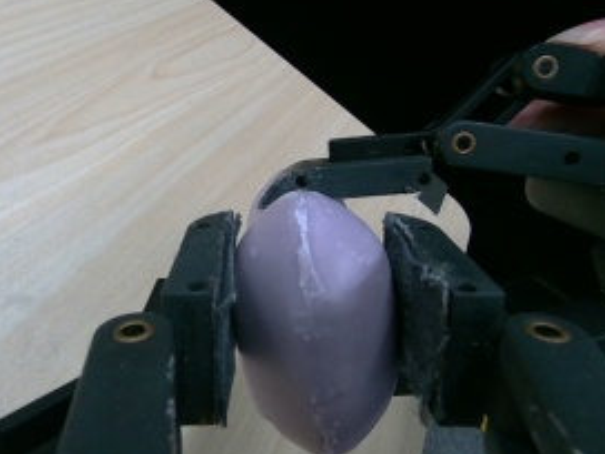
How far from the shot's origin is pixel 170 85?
0.310 metres

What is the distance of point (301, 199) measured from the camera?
0.091 meters

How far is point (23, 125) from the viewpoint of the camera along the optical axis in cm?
23.6

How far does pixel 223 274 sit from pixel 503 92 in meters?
0.065

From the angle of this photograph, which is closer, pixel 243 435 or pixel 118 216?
pixel 243 435

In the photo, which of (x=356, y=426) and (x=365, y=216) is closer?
(x=356, y=426)

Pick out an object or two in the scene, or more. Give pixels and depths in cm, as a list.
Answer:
- purple soap bar [312, 330]: 8.1 cm

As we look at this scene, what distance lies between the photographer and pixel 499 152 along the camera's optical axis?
0.092 m

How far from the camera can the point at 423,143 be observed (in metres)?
0.129

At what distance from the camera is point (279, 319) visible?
3.25 inches

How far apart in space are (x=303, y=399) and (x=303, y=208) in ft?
0.110

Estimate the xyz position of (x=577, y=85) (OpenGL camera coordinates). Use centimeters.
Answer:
(4.9, 2.5, -8.9)

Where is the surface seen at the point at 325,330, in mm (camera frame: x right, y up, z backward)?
(4, -17, -81)

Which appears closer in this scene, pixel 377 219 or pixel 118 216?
pixel 118 216

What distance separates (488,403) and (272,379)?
0.035 meters

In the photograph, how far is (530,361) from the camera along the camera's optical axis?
65mm

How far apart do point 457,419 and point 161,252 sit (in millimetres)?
185

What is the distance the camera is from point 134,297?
21.8 cm
